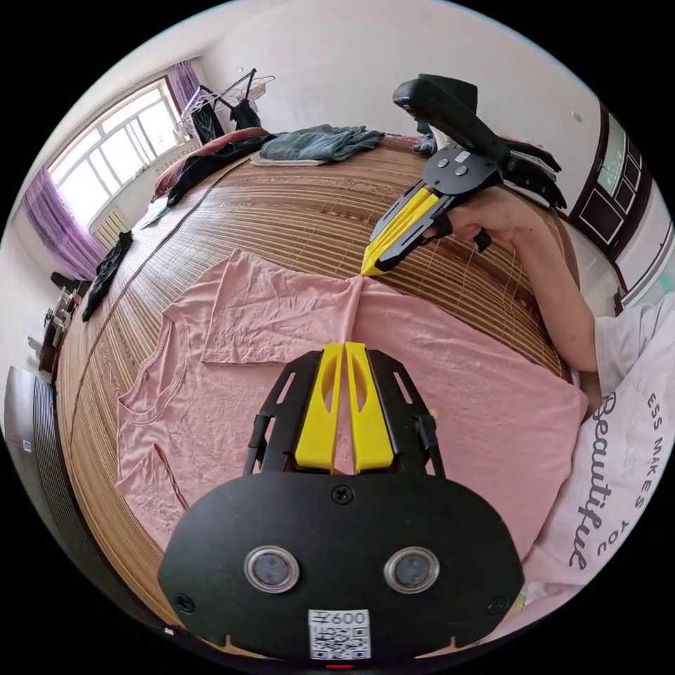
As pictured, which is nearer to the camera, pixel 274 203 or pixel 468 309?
pixel 468 309

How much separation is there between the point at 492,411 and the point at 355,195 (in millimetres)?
736

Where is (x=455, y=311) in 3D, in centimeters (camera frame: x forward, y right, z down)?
(40.9, 25.9, -7.5)

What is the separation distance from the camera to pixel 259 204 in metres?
0.642

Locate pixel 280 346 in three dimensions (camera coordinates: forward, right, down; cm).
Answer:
(42.0, -13.6, 0.6)

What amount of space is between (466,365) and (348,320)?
0.861ft

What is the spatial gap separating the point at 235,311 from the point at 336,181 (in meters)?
0.609

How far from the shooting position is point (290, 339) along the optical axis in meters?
0.425

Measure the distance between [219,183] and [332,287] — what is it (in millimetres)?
1142

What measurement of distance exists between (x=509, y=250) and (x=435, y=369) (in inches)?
18.01

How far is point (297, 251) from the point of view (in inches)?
20.70

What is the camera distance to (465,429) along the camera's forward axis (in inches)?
12.38

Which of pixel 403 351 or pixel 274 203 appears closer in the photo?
pixel 403 351

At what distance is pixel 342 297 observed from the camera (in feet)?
1.461

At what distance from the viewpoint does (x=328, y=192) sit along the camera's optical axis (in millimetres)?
590

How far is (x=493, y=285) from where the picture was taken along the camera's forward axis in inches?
16.52

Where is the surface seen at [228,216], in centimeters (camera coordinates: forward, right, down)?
(66.7, -49.3, -55.1)

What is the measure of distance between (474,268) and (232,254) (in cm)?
71.1

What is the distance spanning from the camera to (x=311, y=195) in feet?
1.960

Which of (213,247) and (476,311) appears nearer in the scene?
(476,311)

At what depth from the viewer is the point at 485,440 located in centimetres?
29.9
